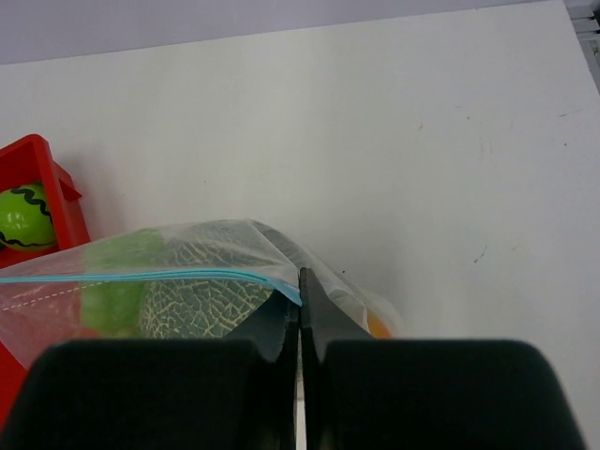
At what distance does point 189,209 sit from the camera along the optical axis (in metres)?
0.483

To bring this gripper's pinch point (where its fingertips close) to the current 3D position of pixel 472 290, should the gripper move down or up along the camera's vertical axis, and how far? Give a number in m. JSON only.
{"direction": "down", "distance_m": 0.045}

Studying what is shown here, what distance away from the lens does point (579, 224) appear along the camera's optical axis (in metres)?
0.395

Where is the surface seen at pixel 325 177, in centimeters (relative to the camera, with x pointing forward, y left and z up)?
(47.0, -2.8, 6.6)

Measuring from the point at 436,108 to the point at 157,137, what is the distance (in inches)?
15.87

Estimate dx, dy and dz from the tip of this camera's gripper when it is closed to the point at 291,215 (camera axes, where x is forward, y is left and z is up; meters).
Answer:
(0.307, 0.014, 0.037)

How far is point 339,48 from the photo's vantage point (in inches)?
22.22

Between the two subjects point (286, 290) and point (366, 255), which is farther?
point (366, 255)

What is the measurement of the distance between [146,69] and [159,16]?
87 mm

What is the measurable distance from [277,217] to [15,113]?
1.736 ft

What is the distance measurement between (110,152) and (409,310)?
0.481 meters

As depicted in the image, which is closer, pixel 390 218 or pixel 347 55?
pixel 390 218

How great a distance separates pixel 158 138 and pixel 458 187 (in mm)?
426

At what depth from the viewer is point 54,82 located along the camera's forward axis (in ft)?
2.120

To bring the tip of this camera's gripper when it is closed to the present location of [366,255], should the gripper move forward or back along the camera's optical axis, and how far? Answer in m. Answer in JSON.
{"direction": "forward", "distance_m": 0.269}

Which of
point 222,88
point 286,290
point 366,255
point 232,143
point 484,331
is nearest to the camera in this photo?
point 286,290

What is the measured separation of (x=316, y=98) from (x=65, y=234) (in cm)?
36.6

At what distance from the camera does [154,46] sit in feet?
2.099

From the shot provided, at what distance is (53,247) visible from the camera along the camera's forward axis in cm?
47.5

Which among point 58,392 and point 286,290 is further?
point 286,290

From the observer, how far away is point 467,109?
48.2cm

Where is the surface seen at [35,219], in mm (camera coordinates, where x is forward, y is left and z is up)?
(432, 320, 11)

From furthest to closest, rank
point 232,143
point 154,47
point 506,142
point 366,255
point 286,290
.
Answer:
point 154,47 > point 232,143 > point 506,142 > point 366,255 > point 286,290

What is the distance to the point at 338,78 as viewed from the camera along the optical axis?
1.770 ft

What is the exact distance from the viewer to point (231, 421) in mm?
32

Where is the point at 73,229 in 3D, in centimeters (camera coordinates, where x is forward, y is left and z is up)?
(45.4, 28.7, 0.0)

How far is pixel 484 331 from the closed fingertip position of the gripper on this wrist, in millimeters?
295
